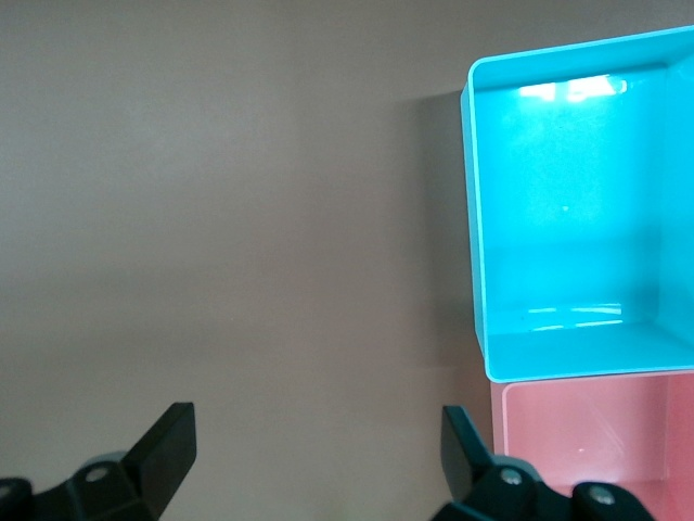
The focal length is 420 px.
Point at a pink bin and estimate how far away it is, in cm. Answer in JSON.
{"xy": [613, 429], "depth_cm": 54.4}
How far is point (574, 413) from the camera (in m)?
0.543
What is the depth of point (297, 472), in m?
0.596
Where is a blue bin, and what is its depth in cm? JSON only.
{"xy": [579, 130], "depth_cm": 46.9}
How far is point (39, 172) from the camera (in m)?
0.524
